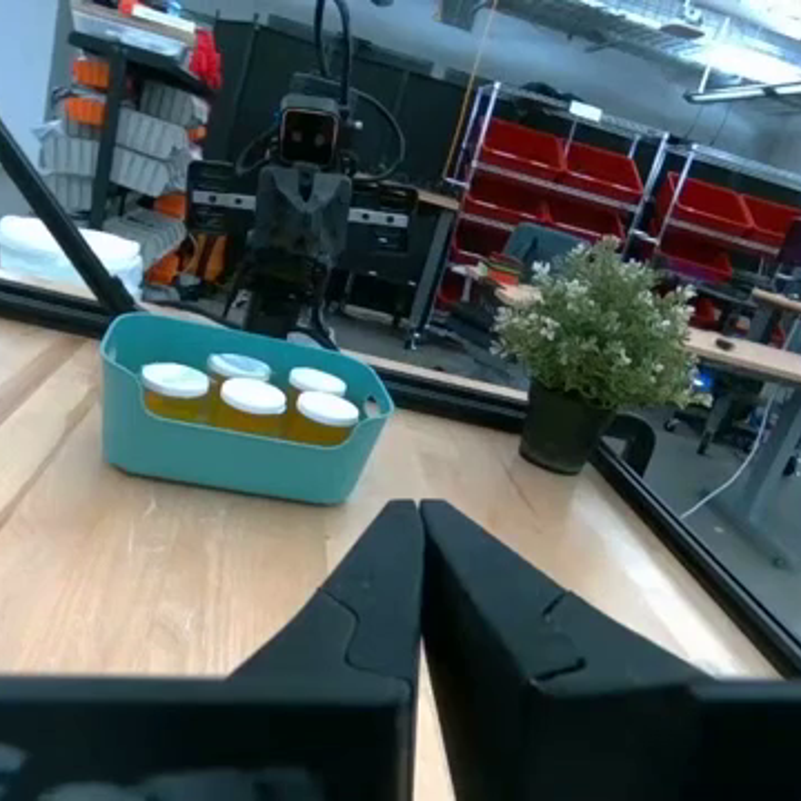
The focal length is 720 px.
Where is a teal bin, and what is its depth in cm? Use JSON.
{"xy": [154, 446], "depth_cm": 46.9}
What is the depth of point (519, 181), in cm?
409.3
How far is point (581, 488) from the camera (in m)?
0.69
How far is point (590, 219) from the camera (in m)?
4.27
